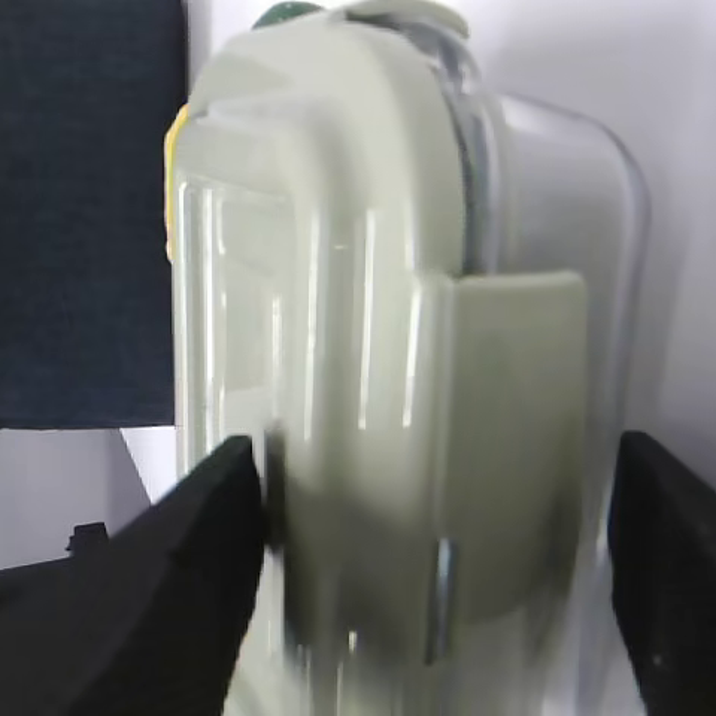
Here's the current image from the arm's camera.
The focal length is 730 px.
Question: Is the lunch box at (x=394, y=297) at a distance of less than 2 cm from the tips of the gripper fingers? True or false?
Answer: False.

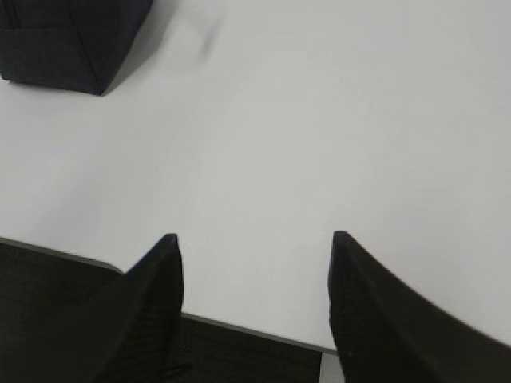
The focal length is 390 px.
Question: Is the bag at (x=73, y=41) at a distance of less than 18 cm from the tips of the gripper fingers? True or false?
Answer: False.

